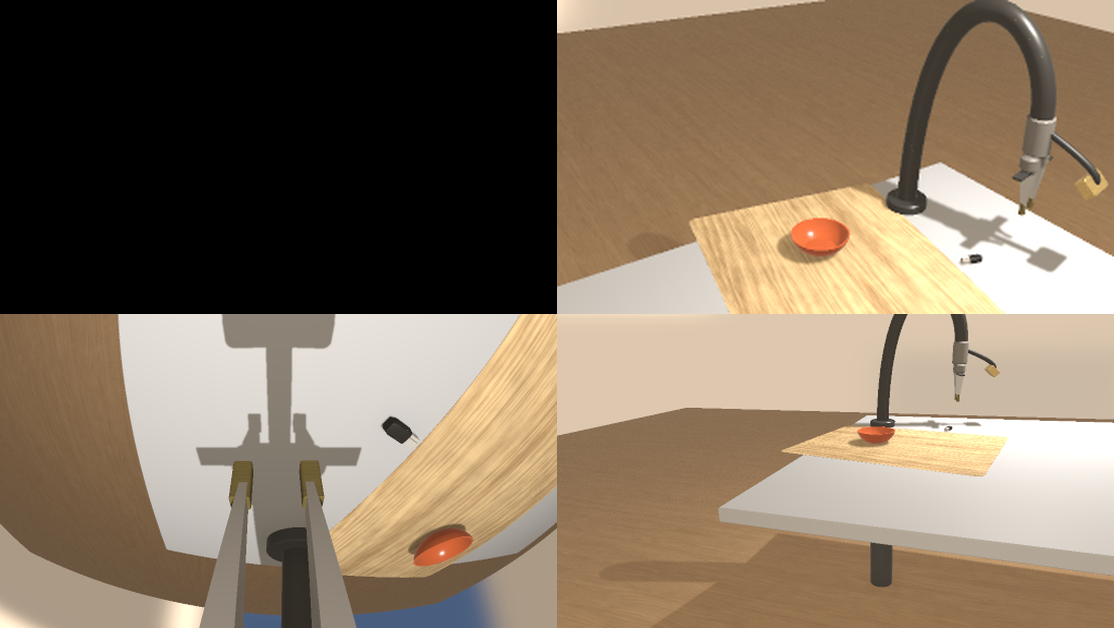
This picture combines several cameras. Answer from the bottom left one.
In the pointing direction, the distance still to close between the jaws and the bowl at pixel (443, 549) is 63 mm.
The distance from the camera to the plug at pixel (400, 432) comes out to 210 mm.
The lateral offset of the plug at pixel (400, 432) from the gripper fingertips is 109 mm right.
